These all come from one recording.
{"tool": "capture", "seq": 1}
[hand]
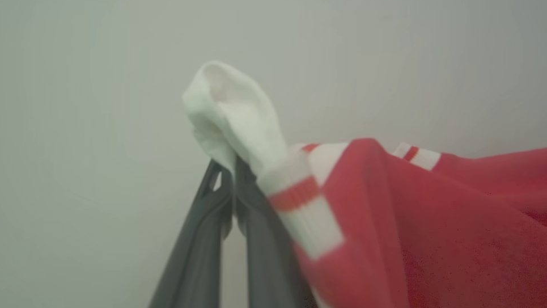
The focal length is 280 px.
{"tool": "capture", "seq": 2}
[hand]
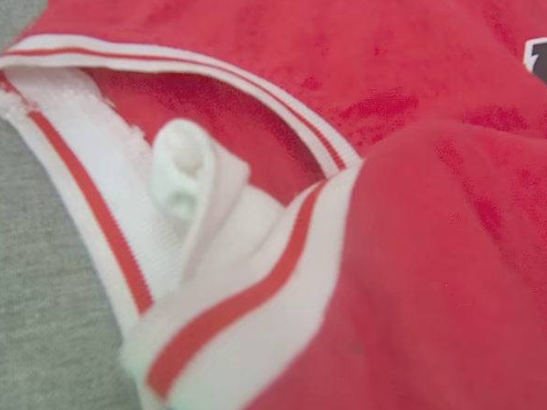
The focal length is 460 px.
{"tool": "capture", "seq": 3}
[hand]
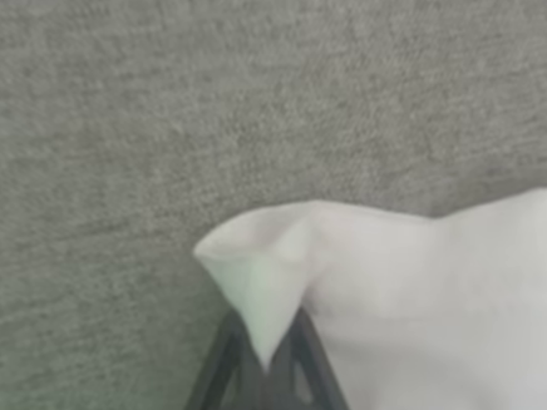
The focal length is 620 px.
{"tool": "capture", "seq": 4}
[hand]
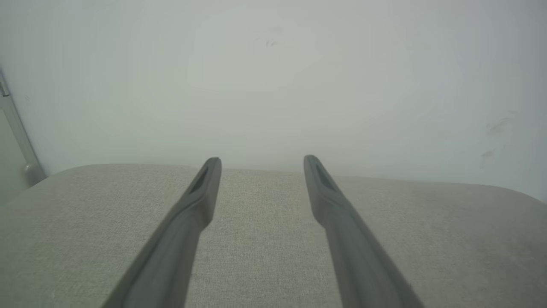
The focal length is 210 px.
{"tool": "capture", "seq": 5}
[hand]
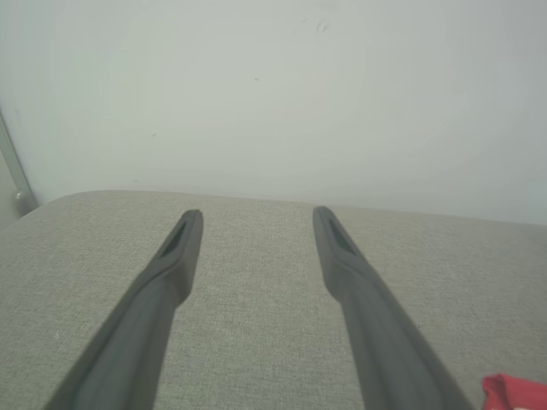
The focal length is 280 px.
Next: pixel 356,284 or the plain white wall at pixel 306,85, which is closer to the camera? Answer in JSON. {"result": "pixel 356,284"}
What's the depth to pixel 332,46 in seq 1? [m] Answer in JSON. {"result_m": 0.228}
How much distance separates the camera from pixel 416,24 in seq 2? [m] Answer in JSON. {"result_m": 0.135}
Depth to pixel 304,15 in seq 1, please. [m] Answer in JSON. {"result_m": 0.218}
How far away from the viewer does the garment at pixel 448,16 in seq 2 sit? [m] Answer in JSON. {"result_m": 0.137}
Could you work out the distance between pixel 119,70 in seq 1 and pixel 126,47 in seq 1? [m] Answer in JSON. {"result_m": 0.019}
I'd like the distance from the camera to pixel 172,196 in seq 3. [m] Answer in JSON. {"result_m": 0.106}
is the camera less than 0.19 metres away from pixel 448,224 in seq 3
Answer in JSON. {"result": true}
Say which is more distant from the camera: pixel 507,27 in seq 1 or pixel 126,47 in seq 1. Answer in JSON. {"result": "pixel 507,27 in seq 1"}
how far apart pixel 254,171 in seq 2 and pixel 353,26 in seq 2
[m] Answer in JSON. {"result_m": 0.062}
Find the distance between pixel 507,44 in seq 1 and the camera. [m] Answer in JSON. {"result_m": 0.264}
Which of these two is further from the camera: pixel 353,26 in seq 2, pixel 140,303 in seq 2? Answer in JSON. {"result": "pixel 353,26 in seq 2"}
